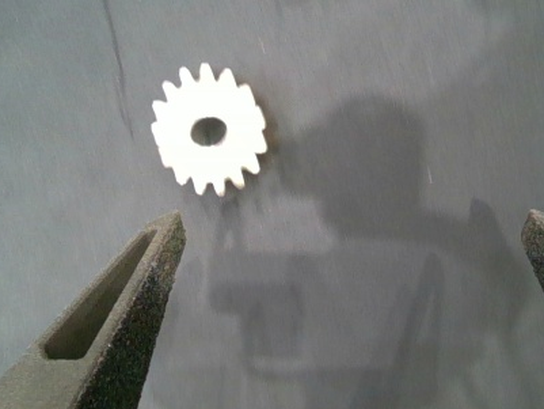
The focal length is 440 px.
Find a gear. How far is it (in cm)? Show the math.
Location: (208, 127)
Edge pixels: (158, 145), (261, 112)
Size in the image = sqrt((261 - 158)^2 + (145 - 112)^2) = 108 px
Physical size ≈ 4.1 cm
Depth = focal length * physical size / size in the image = 440 * 4.1 / 108 = 16.7 cm
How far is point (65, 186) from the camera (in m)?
0.195
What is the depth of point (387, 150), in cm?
17.7
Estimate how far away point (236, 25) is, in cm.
17.2
